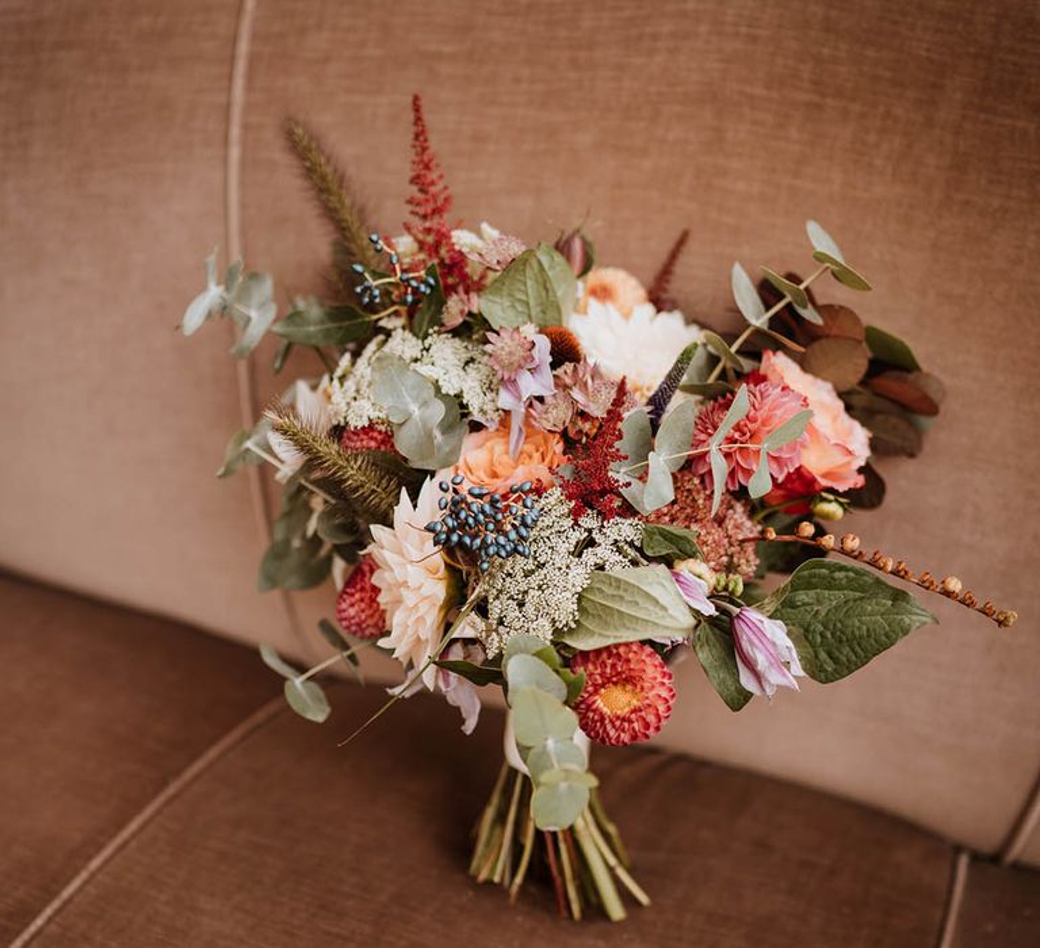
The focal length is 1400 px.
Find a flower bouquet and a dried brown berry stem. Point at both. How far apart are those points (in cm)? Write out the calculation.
Flower bouquet: pixel (569, 490), depth ~ 66.4 cm
Dried brown berry stem: pixel (886, 566), depth ~ 67.3 cm
Difference across the image ~ 15.7 cm
Depth difference = 67.3 - 66.4 = 0.9 cm
Distance = sqrt(difference across the image**2 + depth difference**2) = sqrt(15.7**2 + 0.9**2) = 15.7 cm
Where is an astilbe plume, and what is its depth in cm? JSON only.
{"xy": [434, 210], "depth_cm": 72.6}
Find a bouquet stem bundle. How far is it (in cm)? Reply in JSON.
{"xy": [553, 849], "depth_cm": 78.5}
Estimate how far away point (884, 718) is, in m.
0.872
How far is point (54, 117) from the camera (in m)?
0.967
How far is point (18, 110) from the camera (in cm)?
97.5
